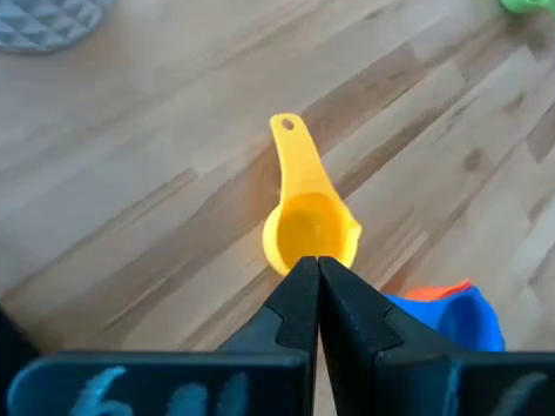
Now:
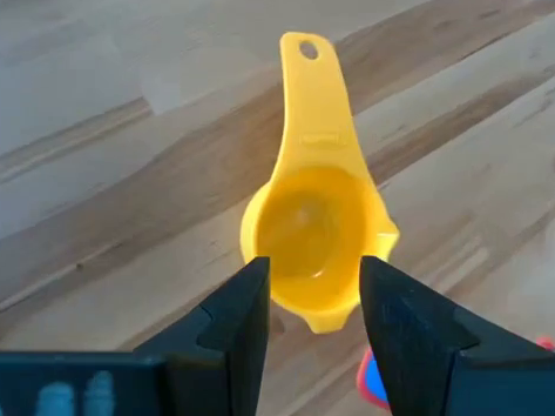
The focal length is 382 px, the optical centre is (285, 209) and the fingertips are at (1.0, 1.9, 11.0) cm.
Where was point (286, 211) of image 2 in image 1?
[290, 225]
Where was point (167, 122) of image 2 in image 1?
[207, 180]
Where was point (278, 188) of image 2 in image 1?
[284, 211]
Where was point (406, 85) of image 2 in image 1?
[351, 131]
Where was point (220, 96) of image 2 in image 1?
[235, 159]
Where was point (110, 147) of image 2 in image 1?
[177, 201]
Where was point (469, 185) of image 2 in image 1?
[406, 189]
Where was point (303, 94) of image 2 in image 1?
[289, 152]
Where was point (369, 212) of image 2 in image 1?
[340, 217]
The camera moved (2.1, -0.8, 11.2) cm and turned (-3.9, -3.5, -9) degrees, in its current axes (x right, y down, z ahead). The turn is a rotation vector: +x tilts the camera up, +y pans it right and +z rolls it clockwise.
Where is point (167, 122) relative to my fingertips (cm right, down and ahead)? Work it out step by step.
In image 1: (207, 180)
Lens distortion: small
Without the rotation = (207, 180) rotated by (3.9, 3.5, 9) degrees = (238, 144)
Shift in x = 238 - 167 = 71 px
Pixels from centre = 238 - 285 = -47 px
Depth = (focal length * move right - pixels from centre * move ahead) / shift = (382 * 2.1 - (-47) * 11.2) / 71 = (802.2 - (-526.4)) / 71 = 1328.6 / 71 = 18.7 cm
Right of the camera = (x - centre x) * depth / focal length = (167 - 285) * 18.7 / 382 = -5.8 cm
Down from the camera = (y - centre y) * depth / focal length = (122 - 209) * 18.7 / 382 = -4.3 cm
Offset = (right, down, depth) - fingertips = (-5.8, -4.3, 18.7) - (1.0, 1.9, 11.0) = (-6.8, -6.2, 7.7) cm
If I closed now, would that point be between the fingertips? no
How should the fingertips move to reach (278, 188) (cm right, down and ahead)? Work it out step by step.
In image 1: (284, 211)
Lens distortion: small
Without the rotation = (284, 211) rotated by (3.9, 3.5, 9) degrees = (309, 187)
Shift in x = 309 - 278 = 31 px
Pixels from centre = 309 - 285 = 24 px
Depth = (focal length * move right - pixels from centre * move ahead) / shift = (382 * 2.1 - 24 * 11.2) / 31 = (802.2 - 268.8) / 31 = 533.4 / 31 = 17.2 cm
Right of the camera = (x - centre x) * depth / focal length = (278 - 285) * 17.2 / 382 = -0.3 cm
Down from the camera = (y - centre y) * depth / focal length = (188 - 209) * 17.2 / 382 = -0.9 cm
Offset = (right, down, depth) - fingertips = (-0.3, -0.9, 17.2) - (1.0, 1.9, 11.0) = (-1.3, -2.8, 6.2) cm
If I closed now, would that point be between the fingertips? no
